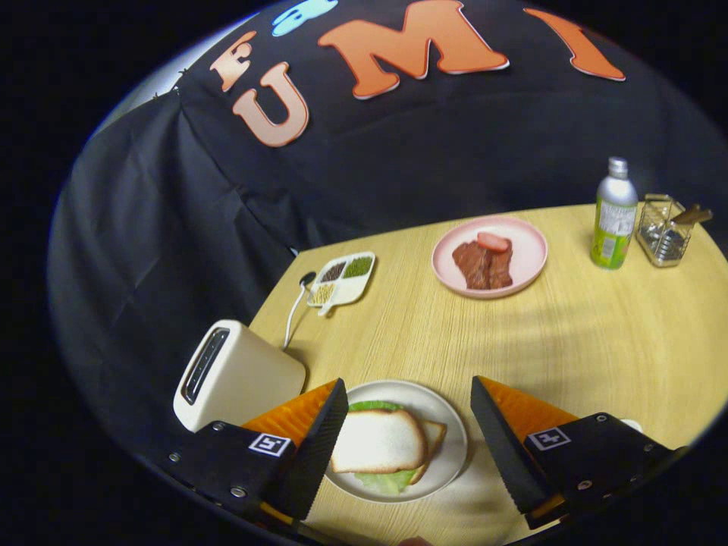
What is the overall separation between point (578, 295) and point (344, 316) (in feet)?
1.33

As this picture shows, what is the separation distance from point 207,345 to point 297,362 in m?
0.16

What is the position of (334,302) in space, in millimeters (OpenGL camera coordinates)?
(-60, -68, -498)

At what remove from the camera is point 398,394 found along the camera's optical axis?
27.5cm

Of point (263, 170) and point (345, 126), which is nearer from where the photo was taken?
point (345, 126)

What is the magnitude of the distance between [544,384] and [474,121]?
1.793 ft

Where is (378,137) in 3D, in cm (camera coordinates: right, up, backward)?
(1.8, 38.1, -52.7)

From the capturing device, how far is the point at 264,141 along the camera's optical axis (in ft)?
2.25

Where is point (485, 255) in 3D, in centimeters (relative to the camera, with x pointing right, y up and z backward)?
(19.2, 3.5, -36.2)

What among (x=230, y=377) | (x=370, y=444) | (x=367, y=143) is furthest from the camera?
(x=367, y=143)

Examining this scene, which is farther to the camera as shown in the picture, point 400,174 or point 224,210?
point 224,210

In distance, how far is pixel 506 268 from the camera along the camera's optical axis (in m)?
0.34

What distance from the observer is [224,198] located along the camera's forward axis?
892mm

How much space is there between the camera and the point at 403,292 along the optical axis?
0.44m

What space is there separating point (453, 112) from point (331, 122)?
0.32 meters

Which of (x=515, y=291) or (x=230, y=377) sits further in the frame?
(x=515, y=291)

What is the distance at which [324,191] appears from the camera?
78.0cm

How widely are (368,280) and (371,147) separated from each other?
1.271 ft

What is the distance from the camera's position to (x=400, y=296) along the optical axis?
0.44 metres

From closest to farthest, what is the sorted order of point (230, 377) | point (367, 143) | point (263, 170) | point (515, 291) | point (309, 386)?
point (230, 377) < point (515, 291) < point (309, 386) < point (367, 143) < point (263, 170)

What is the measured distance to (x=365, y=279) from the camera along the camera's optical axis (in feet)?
1.66

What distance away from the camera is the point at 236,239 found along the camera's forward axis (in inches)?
37.24

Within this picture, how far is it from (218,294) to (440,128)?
3.418ft
